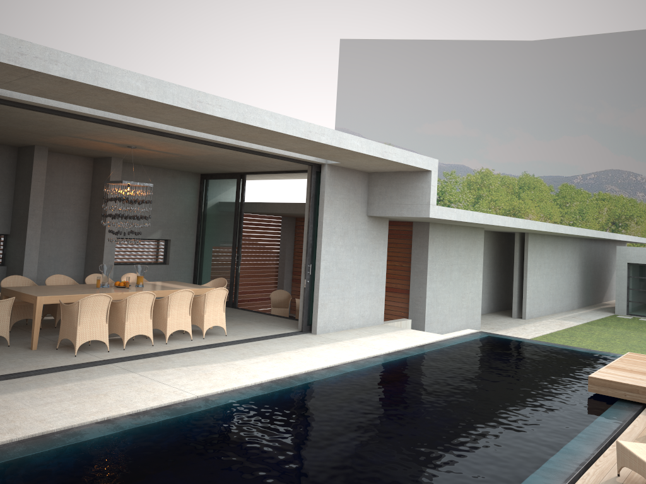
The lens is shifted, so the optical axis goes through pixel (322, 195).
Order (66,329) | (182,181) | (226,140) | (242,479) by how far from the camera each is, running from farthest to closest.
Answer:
(182,181), (226,140), (66,329), (242,479)

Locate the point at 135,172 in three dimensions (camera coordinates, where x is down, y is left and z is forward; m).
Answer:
(-0.52, 4.37, 12.97)

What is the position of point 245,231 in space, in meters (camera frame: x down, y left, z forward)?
(1.06, 2.26, 16.18)

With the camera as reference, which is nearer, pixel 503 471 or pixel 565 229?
pixel 503 471

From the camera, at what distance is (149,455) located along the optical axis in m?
4.65

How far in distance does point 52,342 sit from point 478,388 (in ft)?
20.6

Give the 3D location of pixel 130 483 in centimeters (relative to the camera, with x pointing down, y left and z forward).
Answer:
(214, 143, 414)

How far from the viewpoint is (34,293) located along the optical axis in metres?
8.23

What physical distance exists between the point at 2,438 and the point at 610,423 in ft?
20.2

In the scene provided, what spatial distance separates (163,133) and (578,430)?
21.3ft

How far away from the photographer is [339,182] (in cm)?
1108

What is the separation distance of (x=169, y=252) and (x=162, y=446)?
9.20 metres

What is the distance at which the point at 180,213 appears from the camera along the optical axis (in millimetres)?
13933

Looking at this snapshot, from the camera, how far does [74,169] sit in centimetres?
1185

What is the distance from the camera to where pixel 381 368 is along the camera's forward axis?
26.9 ft

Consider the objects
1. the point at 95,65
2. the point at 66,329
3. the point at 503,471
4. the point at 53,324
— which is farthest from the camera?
the point at 53,324

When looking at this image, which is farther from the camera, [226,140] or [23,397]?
[226,140]

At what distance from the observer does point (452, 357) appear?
924cm

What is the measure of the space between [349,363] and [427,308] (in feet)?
19.3

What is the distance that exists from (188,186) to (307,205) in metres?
4.44

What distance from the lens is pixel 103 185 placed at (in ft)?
38.8

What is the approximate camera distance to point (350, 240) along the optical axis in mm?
11371
